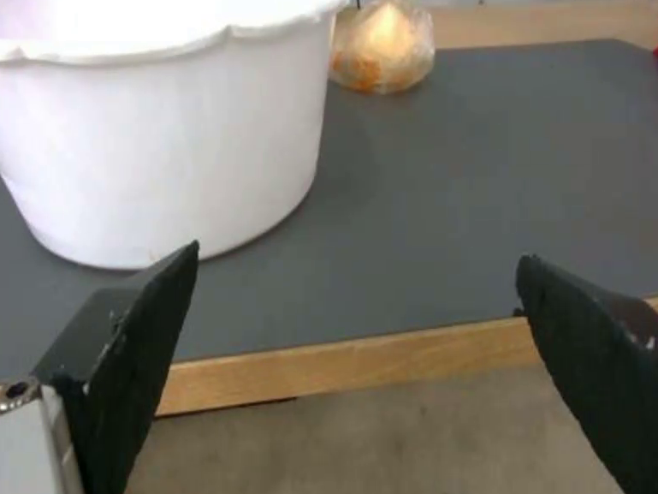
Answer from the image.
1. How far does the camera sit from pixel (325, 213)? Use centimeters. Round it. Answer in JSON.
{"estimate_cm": 27}
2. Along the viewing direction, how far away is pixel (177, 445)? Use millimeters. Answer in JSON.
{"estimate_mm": 1072}
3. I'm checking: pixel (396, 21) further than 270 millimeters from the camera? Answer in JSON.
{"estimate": true}
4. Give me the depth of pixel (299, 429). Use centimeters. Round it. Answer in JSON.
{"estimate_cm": 108}
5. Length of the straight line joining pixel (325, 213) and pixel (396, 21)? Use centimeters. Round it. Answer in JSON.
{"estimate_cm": 21}
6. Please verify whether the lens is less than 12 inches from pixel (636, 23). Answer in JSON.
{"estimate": false}
